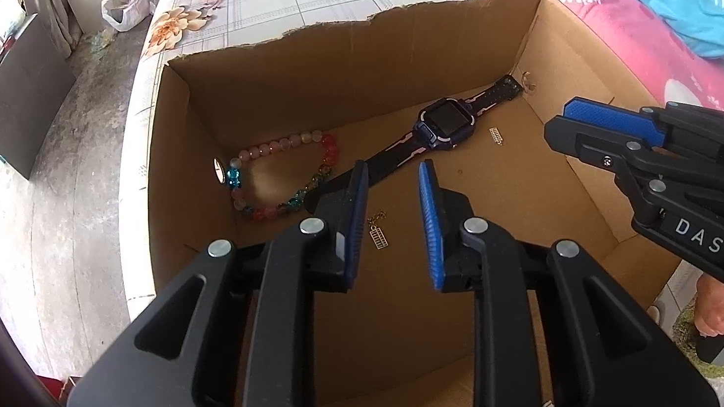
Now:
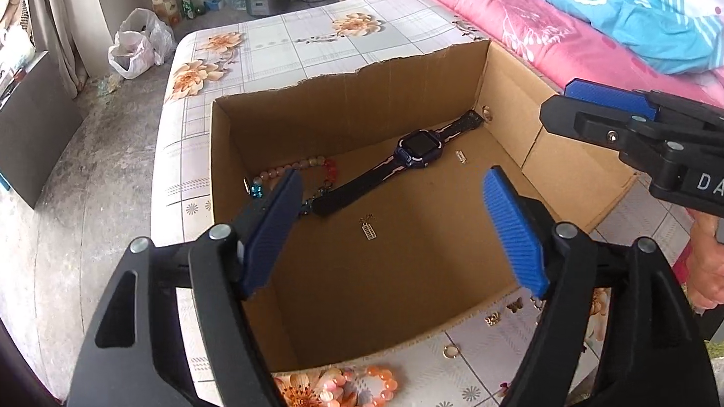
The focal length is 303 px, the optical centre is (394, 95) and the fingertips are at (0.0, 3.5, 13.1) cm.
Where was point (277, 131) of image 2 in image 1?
[257, 100]
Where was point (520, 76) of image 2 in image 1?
[577, 36]
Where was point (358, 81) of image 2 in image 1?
[370, 31]
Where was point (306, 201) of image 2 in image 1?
[296, 193]
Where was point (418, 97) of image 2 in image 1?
[449, 54]
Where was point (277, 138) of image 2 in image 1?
[257, 109]
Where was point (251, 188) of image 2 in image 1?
[227, 173]
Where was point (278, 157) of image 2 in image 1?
[261, 132]
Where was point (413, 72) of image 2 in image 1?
[445, 21]
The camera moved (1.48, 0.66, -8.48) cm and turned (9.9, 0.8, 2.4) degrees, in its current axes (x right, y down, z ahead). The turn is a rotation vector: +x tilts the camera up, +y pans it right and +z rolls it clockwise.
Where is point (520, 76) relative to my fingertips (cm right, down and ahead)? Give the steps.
Same point in image 1: (577, 36)
Lens distortion: too large to triangulate
Estimated depth ≈ 30.1 cm
Right of the camera ≈ 13.3 cm
Down from the camera ≈ -2.0 cm
Offset = (right, down, depth) − fingertips = (13.3, -2.0, 30.1) − (0.0, 3.5, 13.1) = (13.3, -5.5, 17.0) cm
Is that point where the fingertips would close? no
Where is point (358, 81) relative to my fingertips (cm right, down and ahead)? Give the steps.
Same point in image 1: (370, 31)
Lens distortion: small
Corrected for the turn = (370, 31) rotated by (-9.9, -0.8, -2.4) degrees = (365, 85)
Disparity in x = 365 − 358 = 7 px, too small to triangulate
Estimated depth ≈ 28.8 cm
Right of the camera = (x − centre x) × depth ÷ focal length = (358 − 394) × 28.8 ÷ 303 = -3.4 cm
Down from the camera = (y − centre y) × depth ÷ focal length = (81 − 95) × 28.8 ÷ 303 = -1.3 cm
Offset = (right, down, depth) − fingertips = (-3.4, -1.3, 28.8) − (0.0, 3.5, 13.1) = (-3.4, -4.8, 15.7) cm
Is that point where the fingertips would close? no
